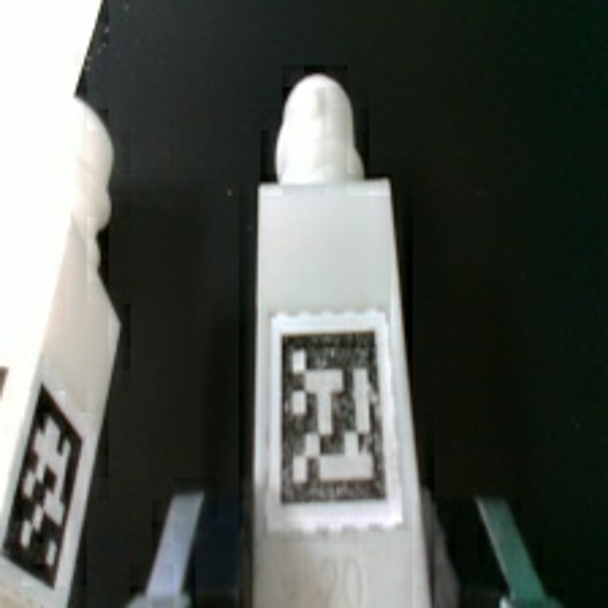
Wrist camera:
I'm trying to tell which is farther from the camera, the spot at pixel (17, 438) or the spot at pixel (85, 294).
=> spot at pixel (85, 294)
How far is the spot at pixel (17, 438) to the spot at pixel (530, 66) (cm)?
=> 16.6
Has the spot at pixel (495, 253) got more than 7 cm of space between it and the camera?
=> yes
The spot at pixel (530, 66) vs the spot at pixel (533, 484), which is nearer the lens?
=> spot at pixel (533, 484)
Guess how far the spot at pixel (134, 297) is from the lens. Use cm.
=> 12.5
